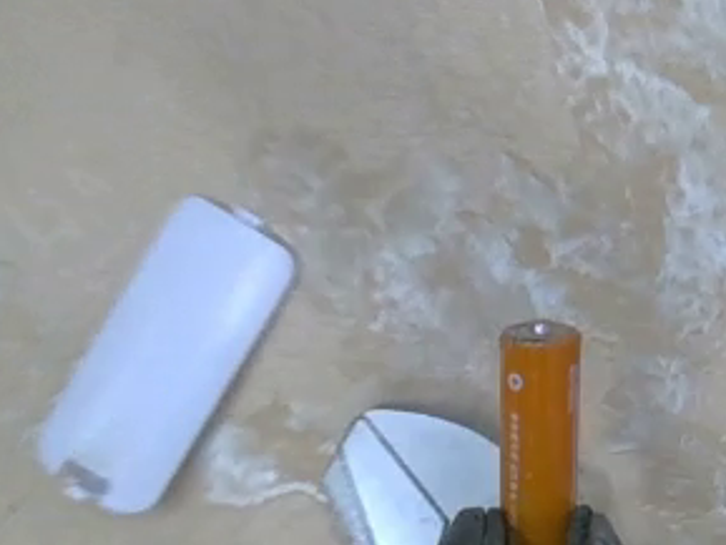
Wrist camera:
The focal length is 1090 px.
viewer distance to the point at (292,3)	219 mm.
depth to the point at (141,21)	227 mm.
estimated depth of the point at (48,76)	231 mm.
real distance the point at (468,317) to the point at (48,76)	96 mm.
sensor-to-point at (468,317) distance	211 mm.
